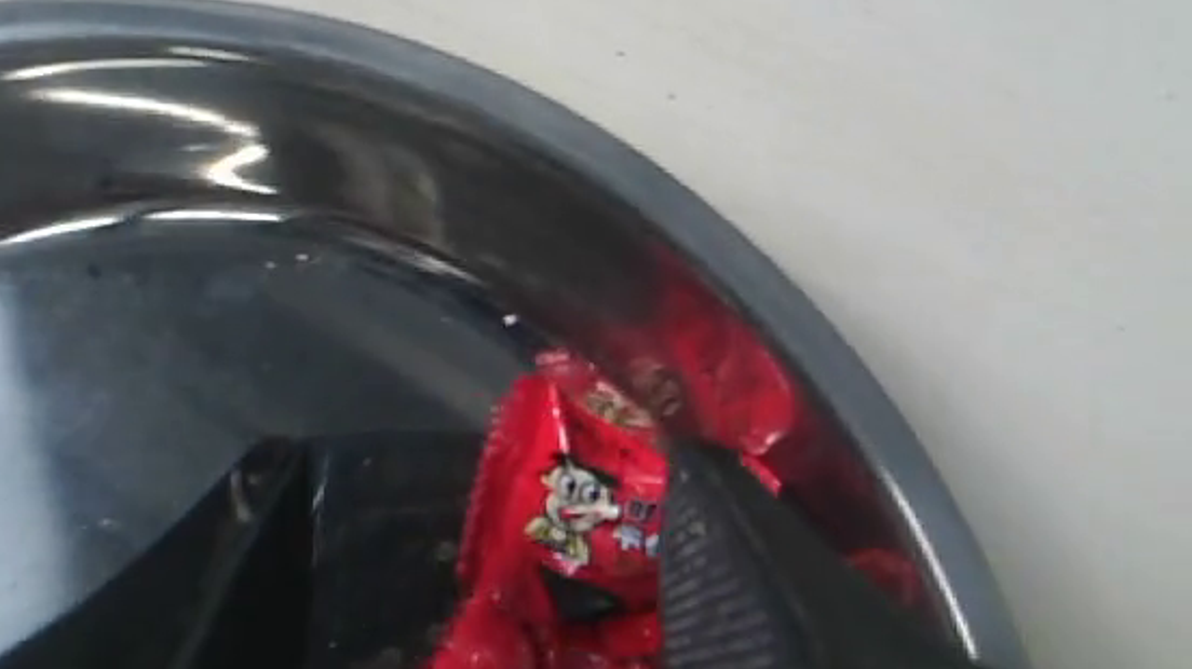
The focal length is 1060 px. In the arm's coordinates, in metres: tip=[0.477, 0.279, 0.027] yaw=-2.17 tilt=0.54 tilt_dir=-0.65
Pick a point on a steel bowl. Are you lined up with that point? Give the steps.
Steel bowl: pixel (458, 83)
Spot straight below the gripper: (482, 496)
Error right in the image ≈ -0.005 m
Error up in the image ≈ 0.053 m
Image right, in the arm's axes = (cos(yaw), sin(yaw)) = (cos(-2.17), sin(-2.17)) = (-0.564, -0.826)
Image up, in the arm's axes = (-sin(yaw), cos(yaw)) = (0.826, -0.564)
Move = error right · image right + error up · image up = -0.005 · (-0.564, -0.826) + 0.053 · (0.826, -0.564) = (0.047, -0.026) m
Goal = tip + move = (0.477, 0.279) + (0.047, -0.026) = (0.524, 0.253) m
Distance to move = √(0.047² + (-0.026)²) = 0.054 m
Lined up (within 0.02 m)? 0.054 ≥ 0.02, so no
